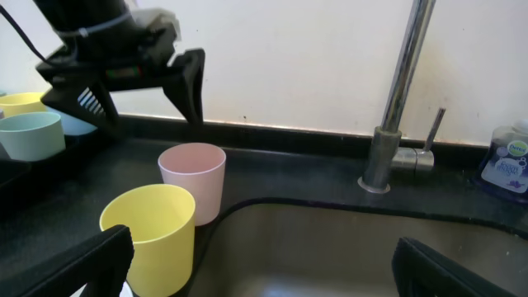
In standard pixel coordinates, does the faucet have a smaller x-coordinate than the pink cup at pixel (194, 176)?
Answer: No.
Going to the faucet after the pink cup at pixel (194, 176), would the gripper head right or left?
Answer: Right.
